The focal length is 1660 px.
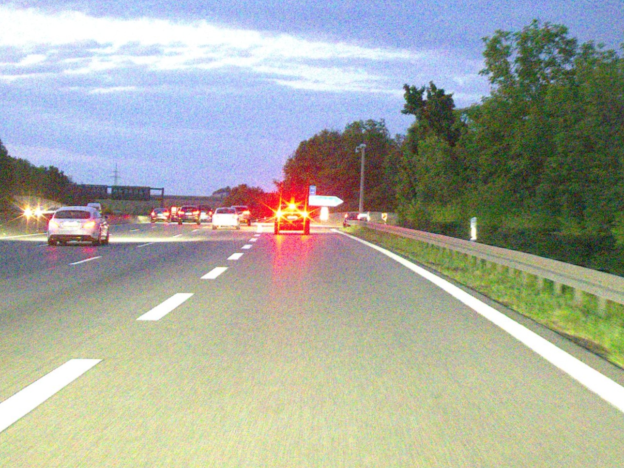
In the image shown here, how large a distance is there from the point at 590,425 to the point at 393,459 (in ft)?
6.91

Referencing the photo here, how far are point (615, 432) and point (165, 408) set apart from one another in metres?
3.38

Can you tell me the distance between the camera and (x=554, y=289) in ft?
90.8

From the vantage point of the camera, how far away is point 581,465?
974cm

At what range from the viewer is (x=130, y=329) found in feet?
65.9

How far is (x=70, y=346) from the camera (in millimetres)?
17586

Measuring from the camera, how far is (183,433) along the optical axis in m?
11.2

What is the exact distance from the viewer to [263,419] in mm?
11788

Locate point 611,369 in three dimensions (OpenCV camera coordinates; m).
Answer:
(2.81, 1.26, 15.51)

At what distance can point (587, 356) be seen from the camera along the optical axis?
1668 centimetres

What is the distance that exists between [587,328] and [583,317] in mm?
1814

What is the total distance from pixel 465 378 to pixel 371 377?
83cm

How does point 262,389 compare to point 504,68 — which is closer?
point 262,389

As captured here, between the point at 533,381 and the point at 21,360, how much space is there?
5.06m

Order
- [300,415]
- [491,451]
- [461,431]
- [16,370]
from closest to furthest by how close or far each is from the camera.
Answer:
[491,451], [461,431], [300,415], [16,370]

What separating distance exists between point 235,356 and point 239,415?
14.7 ft

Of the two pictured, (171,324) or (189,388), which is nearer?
(189,388)

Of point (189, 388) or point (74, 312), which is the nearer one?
point (189, 388)

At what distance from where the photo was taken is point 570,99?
60.8 metres

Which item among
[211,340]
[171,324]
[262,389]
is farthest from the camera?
[171,324]

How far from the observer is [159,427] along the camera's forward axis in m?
11.4

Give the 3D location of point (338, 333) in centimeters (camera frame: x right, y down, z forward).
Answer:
(31, 117, 1958)

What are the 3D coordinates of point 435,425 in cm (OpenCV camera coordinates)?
(86, 132, 1153)
